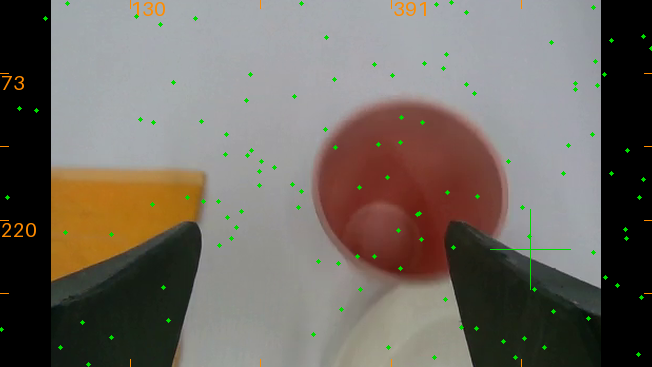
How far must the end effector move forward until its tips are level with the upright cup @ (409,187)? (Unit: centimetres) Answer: ~8.7 cm
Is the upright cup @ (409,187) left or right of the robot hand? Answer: right
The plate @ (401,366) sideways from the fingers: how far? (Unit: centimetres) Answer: 4.7 cm to the right
